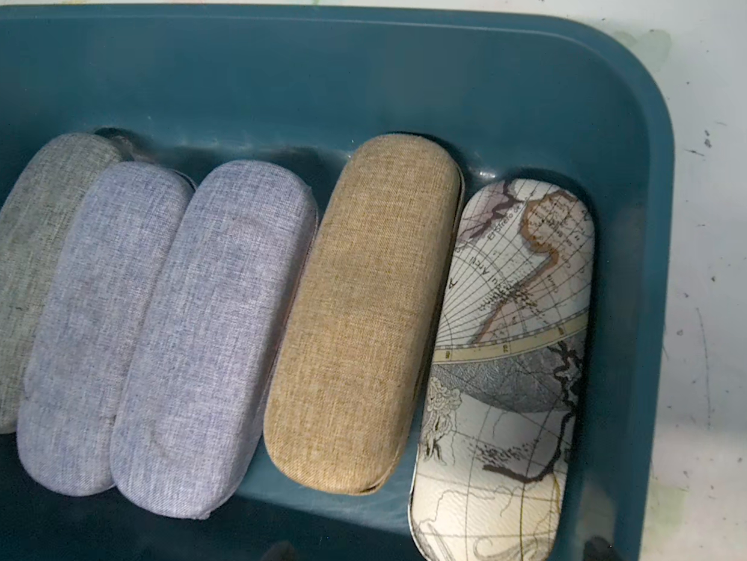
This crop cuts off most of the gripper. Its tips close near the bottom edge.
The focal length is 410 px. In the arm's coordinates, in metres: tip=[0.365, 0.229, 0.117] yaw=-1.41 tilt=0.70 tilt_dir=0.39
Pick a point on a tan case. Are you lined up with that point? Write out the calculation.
Tan case: pixel (365, 315)
Spot straight below the gripper: (457, 501)
Error right in the picture ≈ -0.038 m
Error up in the picture ≈ 0.068 m
Picture right, in the arm's axes = (cos(yaw), sin(yaw)) = (cos(-1.41), sin(-1.41)) = (0.160, -0.987)
Picture up, in the arm's axes = (-sin(yaw), cos(yaw)) = (0.987, 0.160)
Move = error right * picture right + error up * picture up = -0.038 * (0.160, -0.987) + 0.068 * (0.987, 0.160) = (0.061, 0.048) m
Goal = tip + move = (0.365, 0.229) + (0.061, 0.048) = (0.426, 0.277) m
Length of the move = sqrt(0.061^2 + 0.048^2) = 0.078 m
Lined up (within 0.02 m)? 0.078 >= 0.02, so no
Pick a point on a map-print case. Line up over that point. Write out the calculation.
Map-print case: pixel (509, 377)
Spot straight below the gripper: (457, 501)
Error right in the picture ≈ 0.021 m
Error up in the picture ≈ 0.044 m
Picture right, in the arm's axes = (cos(yaw), sin(yaw)) = (cos(-1.41), sin(-1.41)) = (0.160, -0.987)
Picture up, in the arm's axes = (-sin(yaw), cos(yaw)) = (0.987, 0.160)
Move = error right * picture right + error up * picture up = 0.021 * (0.160, -0.987) + 0.044 * (0.987, 0.160) = (0.047, -0.014) m
Goal = tip + move = (0.365, 0.229) + (0.047, -0.014) = (0.412, 0.215) m
Length of the move = sqrt(0.047^2 + (-0.014)^2) = 0.049 m
Lined up to begin with (within 0.02 m)? 0.049 >= 0.02, so no
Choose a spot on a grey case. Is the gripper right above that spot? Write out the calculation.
Grey case: pixel (15, 291)
Spot straight below the gripper: (457, 501)
Error right in the picture ≈ -0.231 m
Error up in the picture ≈ 0.087 m
Picture right, in the arm's axes = (cos(yaw), sin(yaw)) = (cos(-1.41), sin(-1.41)) = (0.160, -0.987)
Picture up, in the arm's axes = (-sin(yaw), cos(yaw)) = (0.987, 0.160)
Move = error right * picture right + error up * picture up = -0.231 * (0.160, -0.987) + 0.087 * (0.987, 0.160) = (0.049, 0.242) m
Goal = tip + move = (0.365, 0.229) + (0.049, 0.242) = (0.414, 0.471) m
Length of the move = sqrt(0.049^2 + 0.242^2) = 0.247 m
Lined up (within 0.02 m)? 0.247 >= 0.02, so no
